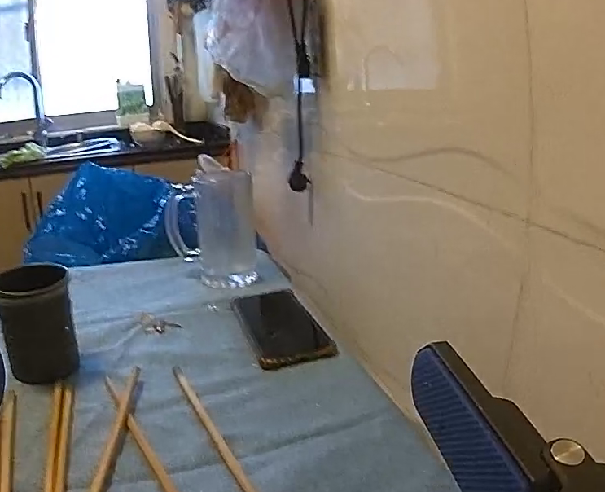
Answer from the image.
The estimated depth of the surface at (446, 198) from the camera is 50.9 centimeters.
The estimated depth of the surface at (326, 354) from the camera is 49.3 centimeters.
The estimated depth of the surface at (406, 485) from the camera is 31.8 centimeters.
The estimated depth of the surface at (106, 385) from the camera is 43.0 centimeters.
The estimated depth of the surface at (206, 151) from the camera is 163.0 centimeters.
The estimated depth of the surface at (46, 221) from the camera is 90.5 centimeters.
